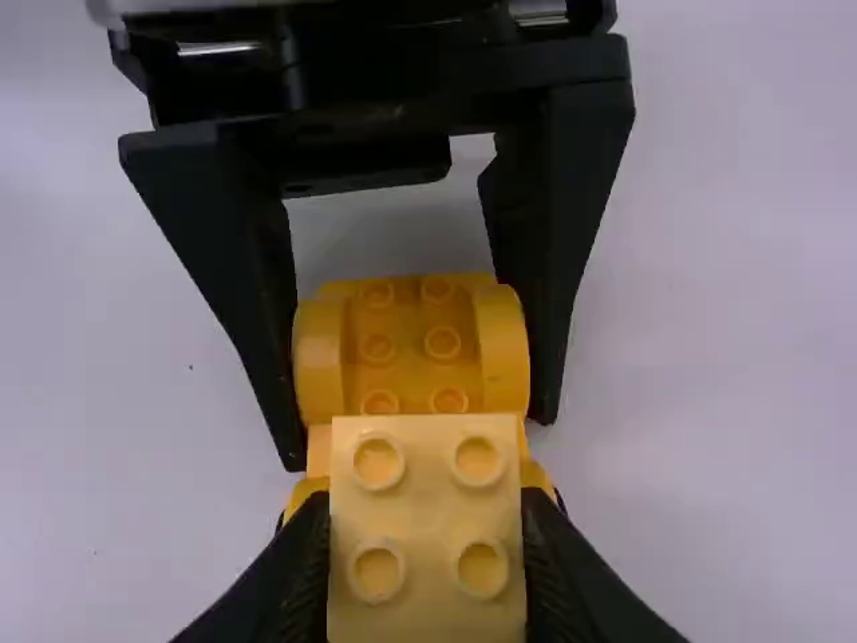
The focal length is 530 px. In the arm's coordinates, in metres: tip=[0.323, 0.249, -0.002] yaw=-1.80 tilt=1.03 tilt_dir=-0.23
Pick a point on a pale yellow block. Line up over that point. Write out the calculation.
Pale yellow block: at (429, 529)
Going straight down, the gripper lands at: (434, 520)
Error right in the image ≈ -0.001 m
Error up in the image ≈ -0.003 m
Image right, in the arm's axes = (cos(yaw), sin(yaw)) = (cos(-1.80), sin(-1.80)) = (-0.227, -0.974)
Image up, in the arm's axes = (-sin(yaw), cos(yaw)) = (0.974, -0.227)
Move = error right × image right + error up × image up = -0.001 × (-0.227, -0.974) + (-0.003) × (0.974, -0.227) = (-0.003, 0.002) m
Target = tip + move = (0.323, 0.249) + (-0.003, 0.002) = (0.320, 0.251) m
Length of the move = √((-0.003)² + 0.002²) = 0.004 m
Already lined up (within 0.02 m)? 0.004 < 0.02, so yes
